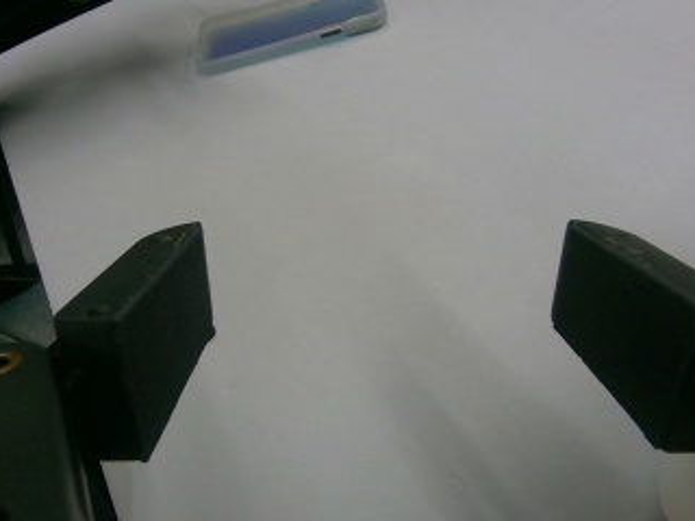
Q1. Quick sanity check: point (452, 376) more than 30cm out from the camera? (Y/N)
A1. N

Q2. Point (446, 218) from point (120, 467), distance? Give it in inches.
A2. 6.7

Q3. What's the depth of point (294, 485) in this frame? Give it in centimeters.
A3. 16.2

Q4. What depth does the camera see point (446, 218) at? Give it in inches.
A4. 8.7

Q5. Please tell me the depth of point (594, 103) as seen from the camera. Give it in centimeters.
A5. 24.6

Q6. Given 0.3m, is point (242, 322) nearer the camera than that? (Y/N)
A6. Y

